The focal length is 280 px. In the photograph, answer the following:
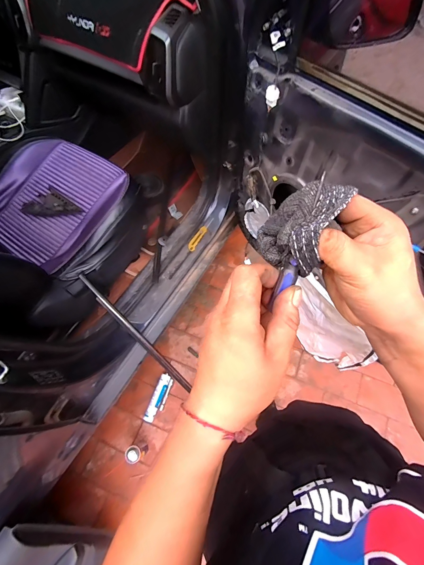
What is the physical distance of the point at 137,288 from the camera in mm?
1097

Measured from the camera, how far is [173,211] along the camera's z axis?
1333 millimetres

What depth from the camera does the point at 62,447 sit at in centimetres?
92.3

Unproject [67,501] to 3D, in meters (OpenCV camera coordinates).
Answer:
(-0.626, 0.950, 1.234)

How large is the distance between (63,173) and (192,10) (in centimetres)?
63.4

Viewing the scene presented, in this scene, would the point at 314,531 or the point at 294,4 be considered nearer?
the point at 314,531

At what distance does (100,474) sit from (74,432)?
42.5cm

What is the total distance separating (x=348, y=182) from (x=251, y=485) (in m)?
0.67

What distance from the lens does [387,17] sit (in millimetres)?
1014

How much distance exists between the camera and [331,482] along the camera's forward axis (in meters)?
0.29

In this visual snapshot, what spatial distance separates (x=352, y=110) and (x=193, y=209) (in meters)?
0.77

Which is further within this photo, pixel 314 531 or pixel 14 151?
pixel 14 151

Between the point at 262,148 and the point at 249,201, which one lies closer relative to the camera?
the point at 262,148

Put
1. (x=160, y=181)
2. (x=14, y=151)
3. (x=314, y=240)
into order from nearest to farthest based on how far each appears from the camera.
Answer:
(x=314, y=240) → (x=14, y=151) → (x=160, y=181)

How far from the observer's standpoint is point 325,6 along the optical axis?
574 mm

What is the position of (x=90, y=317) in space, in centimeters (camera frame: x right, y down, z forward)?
(-46.5, 13.3, 109.3)

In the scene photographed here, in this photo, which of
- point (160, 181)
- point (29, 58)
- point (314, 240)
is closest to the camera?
point (314, 240)

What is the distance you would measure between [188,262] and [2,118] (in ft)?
2.86

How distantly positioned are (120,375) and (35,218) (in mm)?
624

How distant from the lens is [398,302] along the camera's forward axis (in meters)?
0.22

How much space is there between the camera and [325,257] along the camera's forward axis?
8.39 inches

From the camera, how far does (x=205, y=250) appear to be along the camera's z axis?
1231 mm

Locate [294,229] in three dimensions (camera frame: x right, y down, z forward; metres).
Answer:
(0.065, -0.041, 0.224)
